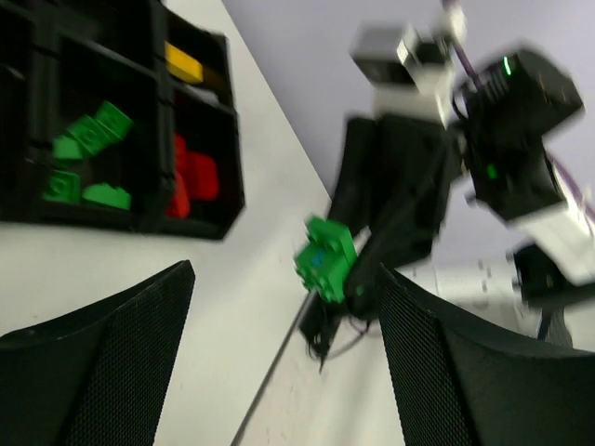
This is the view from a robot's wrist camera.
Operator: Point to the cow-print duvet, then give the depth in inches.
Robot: not in the image
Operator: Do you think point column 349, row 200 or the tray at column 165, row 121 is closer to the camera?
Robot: point column 349, row 200
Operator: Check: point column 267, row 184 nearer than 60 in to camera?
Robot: yes
